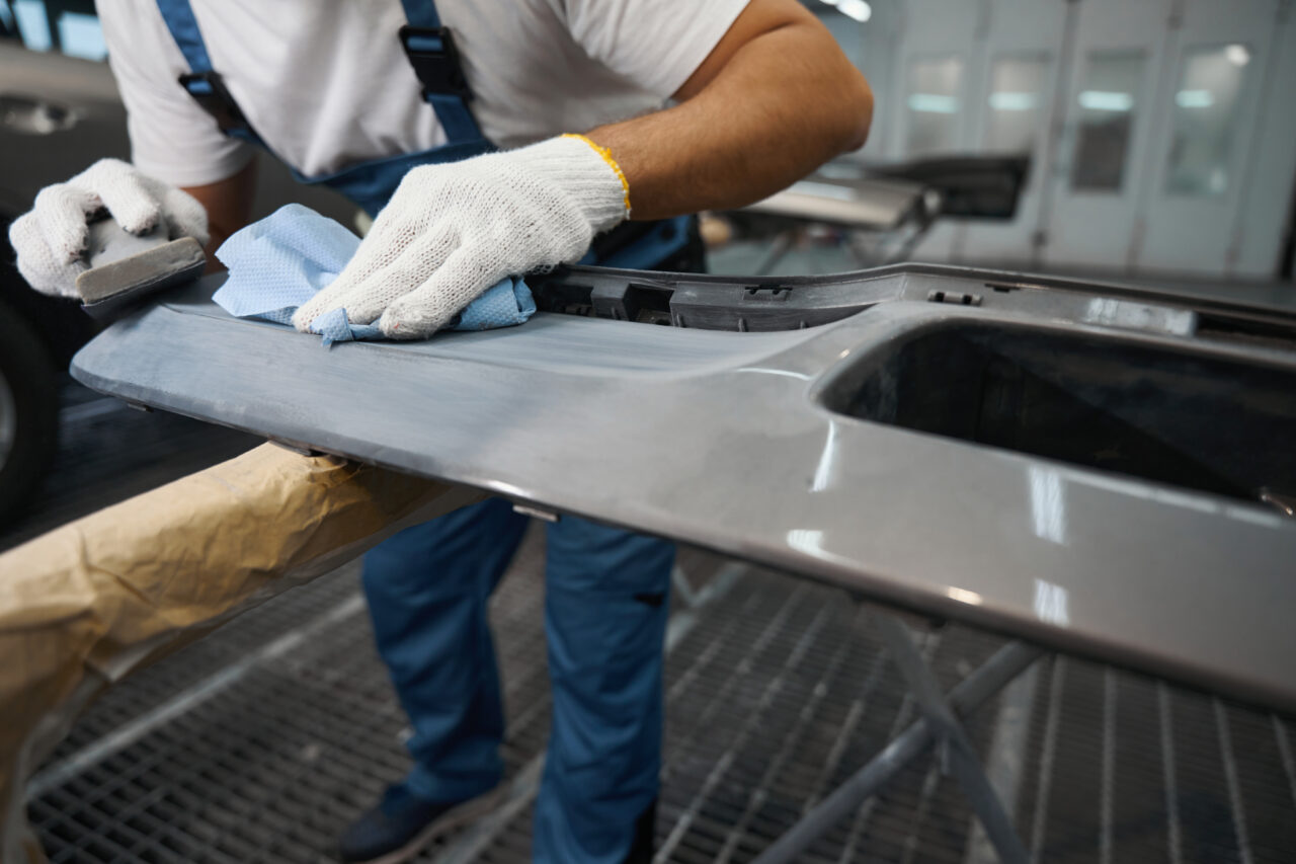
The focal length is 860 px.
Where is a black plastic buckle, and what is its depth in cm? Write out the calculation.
Pixel: (434, 61)
Edge pixels: (408, 24), (464, 98)
Span in pixels = √((464 - 408)² + (98 - 24)²) = 93 px
True span ≈ 6.7 cm
Distance = focal length × true span / span in pixels = 860 × 6.7 / 93 = 62.0 cm
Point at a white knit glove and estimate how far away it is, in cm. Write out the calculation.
Pixel: (475, 234)
Edge pixels: (293, 322), (615, 164)
Span in pixels = √((615 - 293)² + (322 - 164)²) = 359 px
True span ≈ 21.2 cm
Distance = focal length × true span / span in pixels = 860 × 21.2 / 359 = 50.8 cm
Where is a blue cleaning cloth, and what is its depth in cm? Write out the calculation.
Pixel: (315, 263)
Edge pixels: (217, 255), (533, 313)
Span in pixels = √((533 - 217)² + (313 - 255)²) = 321 px
True span ≈ 19.5 cm
Distance = focal length × true span / span in pixels = 860 × 19.5 / 321 = 52.2 cm
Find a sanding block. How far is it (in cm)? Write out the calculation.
Pixel: (134, 267)
Edge pixels: (77, 285), (201, 246)
Span in pixels = √((201 - 77)² + (285 - 246)²) = 130 px
True span ≈ 8.1 cm
Distance = focal length × true span / span in pixels = 860 × 8.1 / 130 = 53.6 cm
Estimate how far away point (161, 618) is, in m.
0.335
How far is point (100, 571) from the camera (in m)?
0.320
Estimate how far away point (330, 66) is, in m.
0.665
